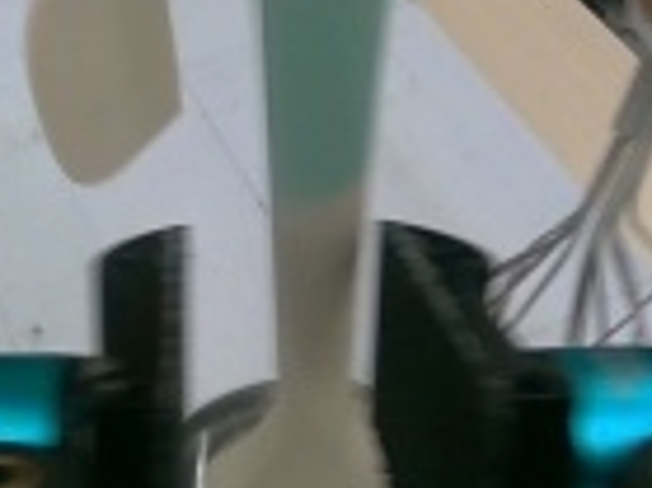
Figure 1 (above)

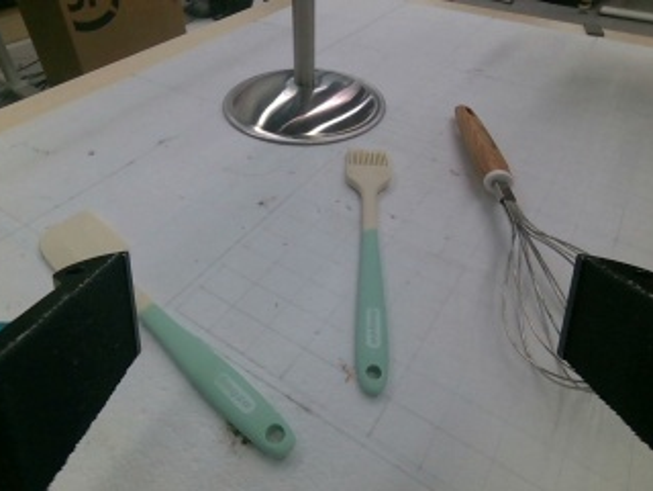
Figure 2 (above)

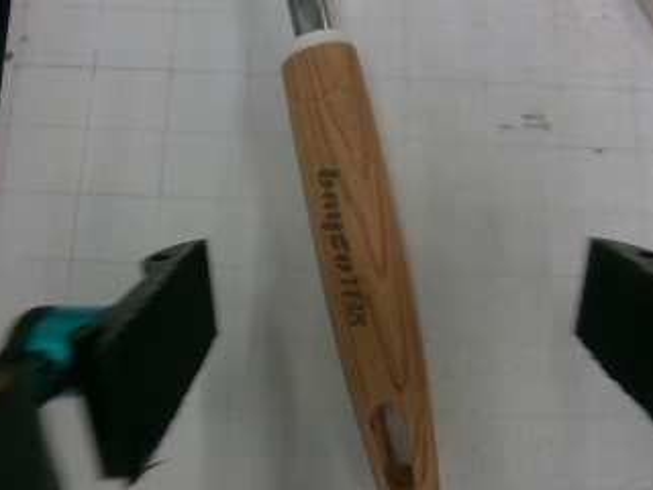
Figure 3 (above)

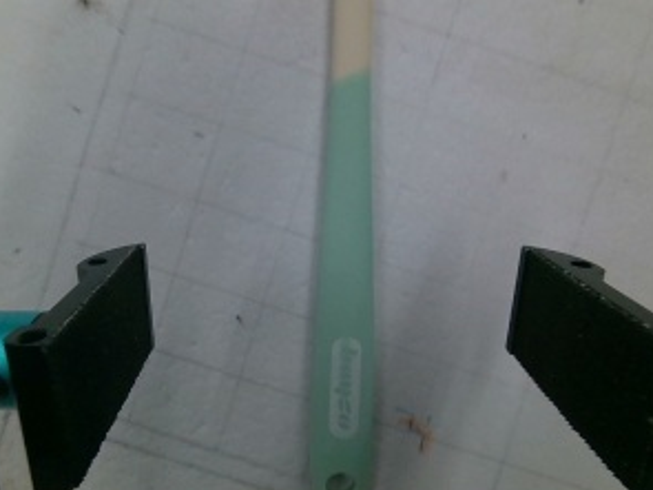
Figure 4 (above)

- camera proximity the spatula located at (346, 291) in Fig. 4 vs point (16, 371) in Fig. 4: point (16, 371) in Fig. 4
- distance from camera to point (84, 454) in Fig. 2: 7.1 inches
